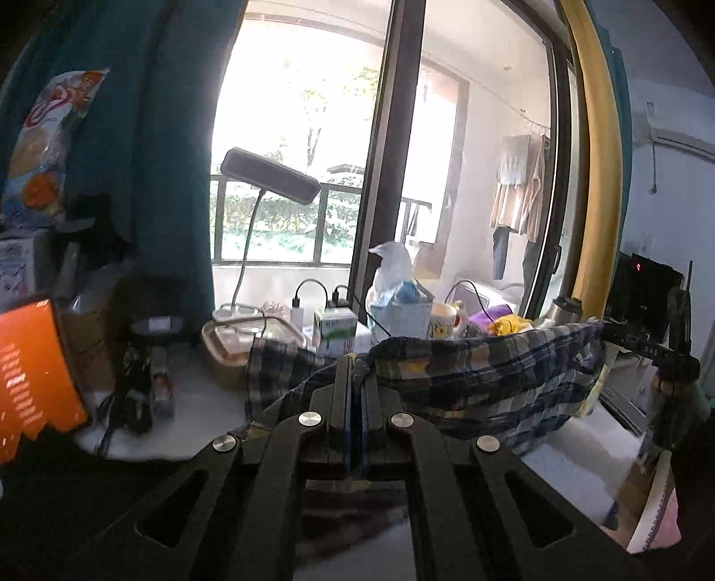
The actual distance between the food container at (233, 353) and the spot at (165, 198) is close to 10.0in.
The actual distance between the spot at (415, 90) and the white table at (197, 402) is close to 29.7in.
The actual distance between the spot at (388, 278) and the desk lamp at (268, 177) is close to 12.7in.
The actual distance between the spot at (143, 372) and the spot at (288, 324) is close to 10.5in.
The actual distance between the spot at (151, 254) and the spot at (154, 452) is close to 11.5in.
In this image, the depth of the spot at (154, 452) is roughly 8.6in.
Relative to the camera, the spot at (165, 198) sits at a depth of 12.5in.
